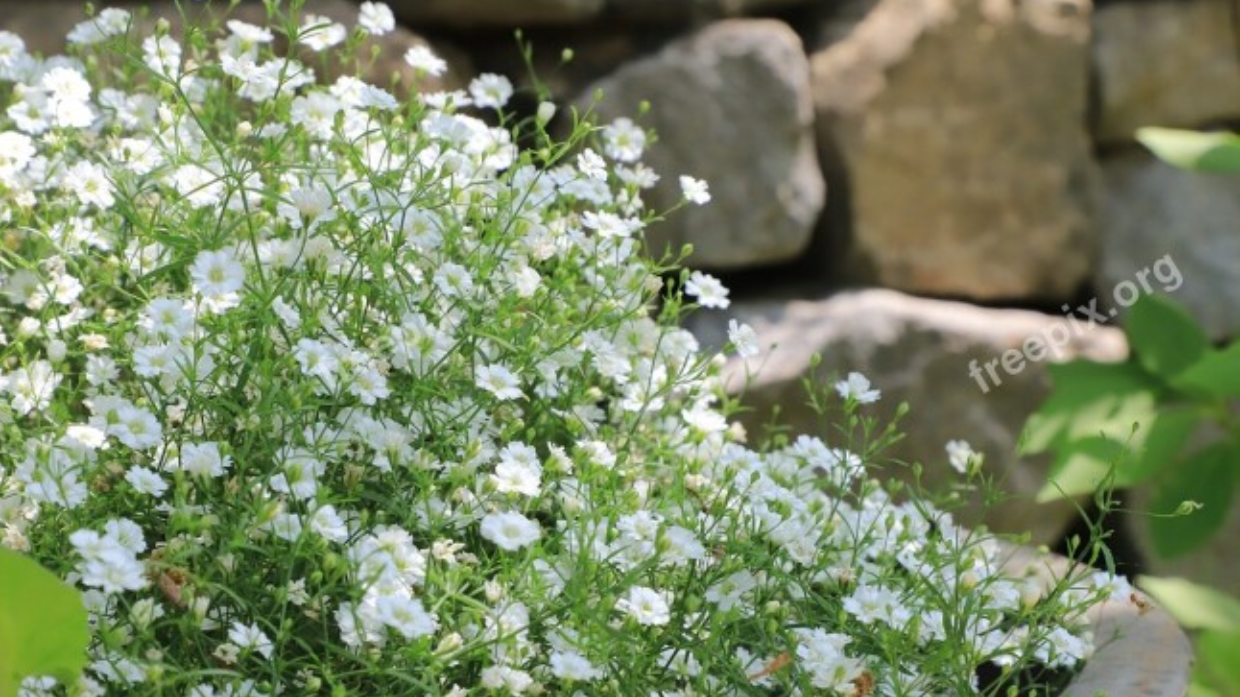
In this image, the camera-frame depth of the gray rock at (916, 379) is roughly one hundred sixty-two centimetres.
